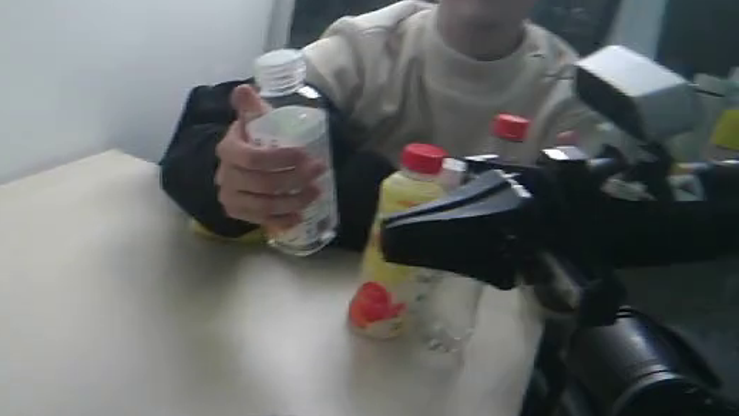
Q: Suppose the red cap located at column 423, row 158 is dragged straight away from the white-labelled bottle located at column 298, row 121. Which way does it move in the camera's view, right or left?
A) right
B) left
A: A) right
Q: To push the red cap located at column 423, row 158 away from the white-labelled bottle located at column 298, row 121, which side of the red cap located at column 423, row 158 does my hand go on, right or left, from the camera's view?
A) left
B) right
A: A) left
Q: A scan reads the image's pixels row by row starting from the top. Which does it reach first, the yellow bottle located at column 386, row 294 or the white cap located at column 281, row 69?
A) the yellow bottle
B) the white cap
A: B) the white cap
